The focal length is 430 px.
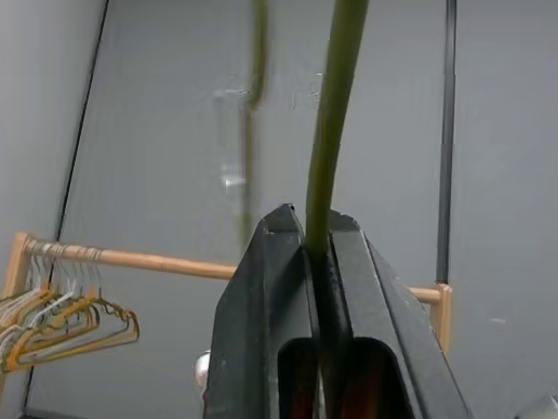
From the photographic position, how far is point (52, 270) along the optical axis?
0.724 m

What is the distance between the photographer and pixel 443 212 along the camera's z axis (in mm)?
1268

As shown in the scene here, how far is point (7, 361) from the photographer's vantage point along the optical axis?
0.581m

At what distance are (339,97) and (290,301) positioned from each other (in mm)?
32

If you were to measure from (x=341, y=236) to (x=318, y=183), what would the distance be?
0.033 ft

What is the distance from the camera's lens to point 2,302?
66.5 cm

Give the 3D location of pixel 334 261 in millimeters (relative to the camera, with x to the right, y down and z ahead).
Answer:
(9, 9, 73)

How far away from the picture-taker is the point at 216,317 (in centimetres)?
7.0

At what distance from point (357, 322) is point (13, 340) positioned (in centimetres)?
68.8

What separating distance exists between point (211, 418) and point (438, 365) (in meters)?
0.034

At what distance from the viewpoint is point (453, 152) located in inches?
51.39

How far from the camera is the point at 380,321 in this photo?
65mm

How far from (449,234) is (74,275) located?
39.78 inches

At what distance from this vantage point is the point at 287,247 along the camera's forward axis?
7.4cm

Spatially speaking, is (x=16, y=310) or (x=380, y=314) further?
(x=16, y=310)

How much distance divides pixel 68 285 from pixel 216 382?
75.8 centimetres

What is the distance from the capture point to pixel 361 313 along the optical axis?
2.58 inches

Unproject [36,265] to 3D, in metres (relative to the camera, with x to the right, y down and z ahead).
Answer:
(-0.426, 0.099, 0.730)

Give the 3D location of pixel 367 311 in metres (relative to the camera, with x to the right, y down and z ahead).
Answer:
(0.013, 0.015, 0.066)
